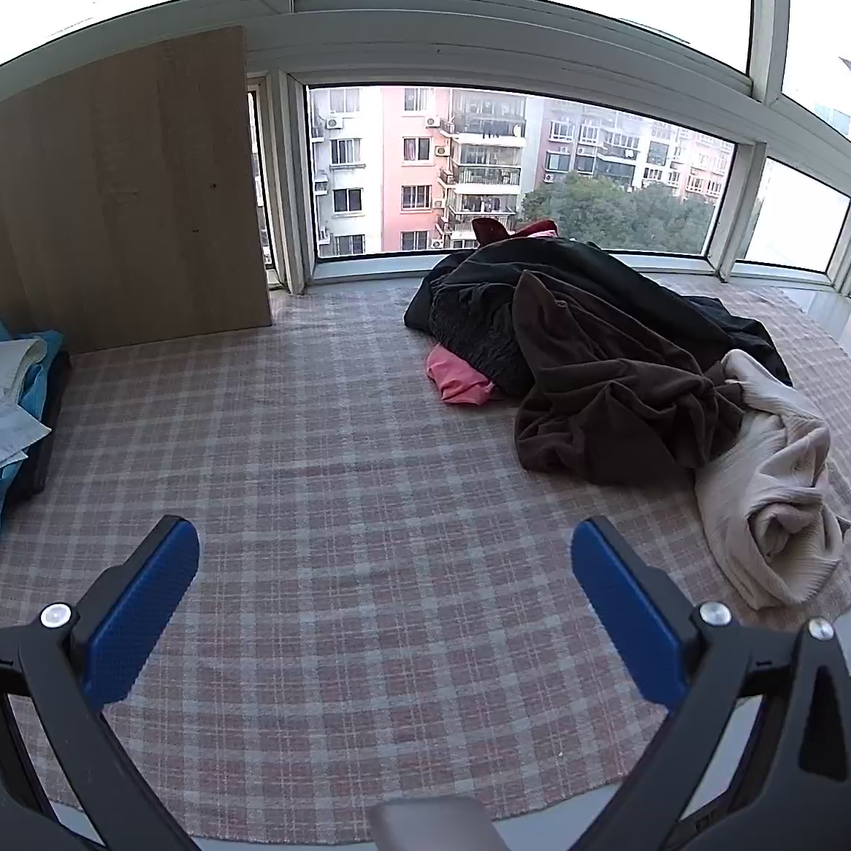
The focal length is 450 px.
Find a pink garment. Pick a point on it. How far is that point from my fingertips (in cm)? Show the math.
Where the fingertips would meet: at (387, 512), depth ≈ 12.9 cm
Pink garment: at (460, 384), depth ≈ 48.8 cm
Ahead = object depth − fingertip depth = 48.8 − 12.9 = 35.9 cm
Right of the fingertips ≈ 8.4 cm
Down from the fingertips ≈ -4.1 cm
Distance = √(ahead² + right² + down²) = √(35.9² + 8.4² + (-4.1)²) = 37.1 cm
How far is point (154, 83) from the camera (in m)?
0.388
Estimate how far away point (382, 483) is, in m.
0.415
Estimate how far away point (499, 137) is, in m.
0.596
